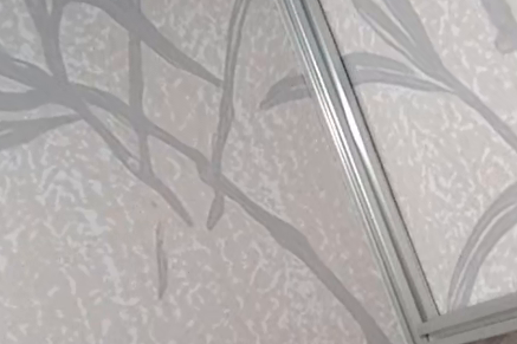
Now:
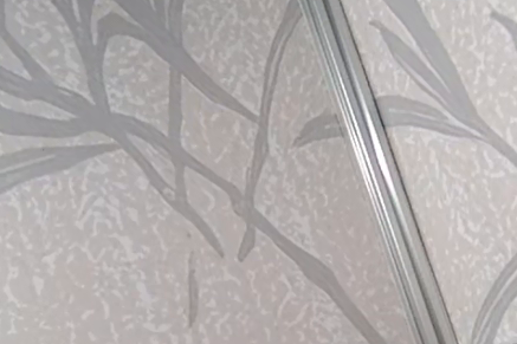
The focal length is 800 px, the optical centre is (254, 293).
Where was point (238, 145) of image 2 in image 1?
[202, 111]
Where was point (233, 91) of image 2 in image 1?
[195, 55]
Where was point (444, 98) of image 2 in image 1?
[409, 51]
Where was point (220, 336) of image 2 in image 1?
[192, 306]
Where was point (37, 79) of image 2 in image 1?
out of view
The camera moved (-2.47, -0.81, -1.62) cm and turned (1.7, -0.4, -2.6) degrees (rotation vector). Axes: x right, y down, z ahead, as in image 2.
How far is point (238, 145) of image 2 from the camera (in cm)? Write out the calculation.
In image 1: (202, 111)
Lens distortion: small, but non-square pixels can throw off triangulation
Depth ≈ 88.8 cm
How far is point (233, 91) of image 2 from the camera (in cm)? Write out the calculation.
In image 1: (195, 55)
Lens distortion: small, but non-square pixels can throw off triangulation
Depth ≈ 89.8 cm
